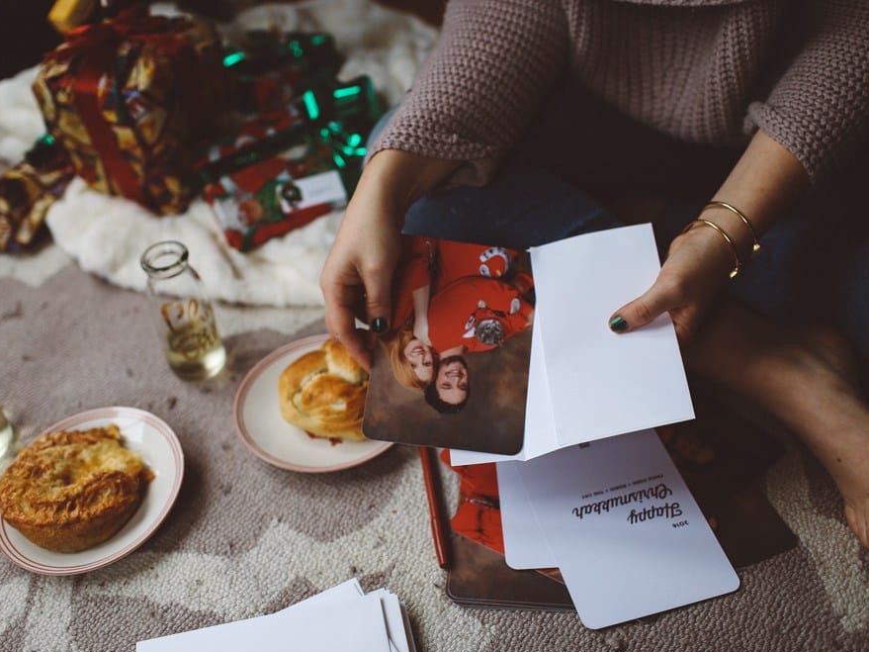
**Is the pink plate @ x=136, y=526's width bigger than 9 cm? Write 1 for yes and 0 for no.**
1

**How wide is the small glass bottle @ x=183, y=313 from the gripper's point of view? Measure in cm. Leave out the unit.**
5.5

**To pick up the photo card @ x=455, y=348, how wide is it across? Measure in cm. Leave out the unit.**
11.2

